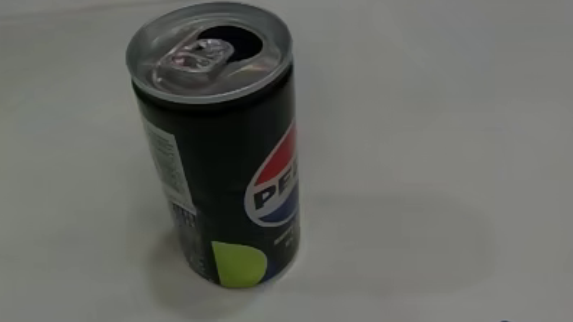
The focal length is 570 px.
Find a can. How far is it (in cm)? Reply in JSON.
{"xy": [217, 145], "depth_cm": 17.4}
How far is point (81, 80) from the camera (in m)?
0.338
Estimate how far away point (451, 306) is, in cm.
22.8
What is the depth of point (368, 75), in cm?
32.9
